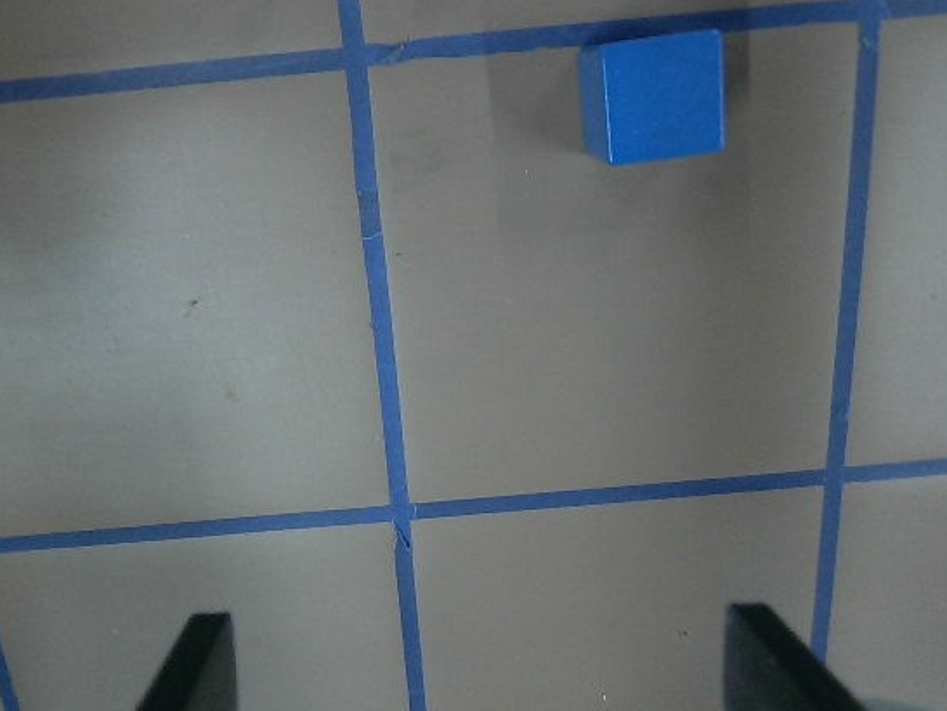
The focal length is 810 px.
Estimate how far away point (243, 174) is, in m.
0.389
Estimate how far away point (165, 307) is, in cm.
41.0
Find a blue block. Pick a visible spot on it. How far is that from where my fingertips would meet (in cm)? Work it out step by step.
Where the fingertips would meet: at (473, 626), depth ≈ 16.0 cm
Blue block: at (651, 92), depth ≈ 33.1 cm
Forward = object depth − fingertip depth = 33.1 − 16.0 = 17.1 cm
Right of the fingertips ≈ 8.5 cm
Down from the fingertips ≈ -15.8 cm
Total distance = √(forward² + right² + down²) = √(17.1² + 8.5² + (-15.8)²) = 24.8 cm
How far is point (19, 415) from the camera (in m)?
0.428
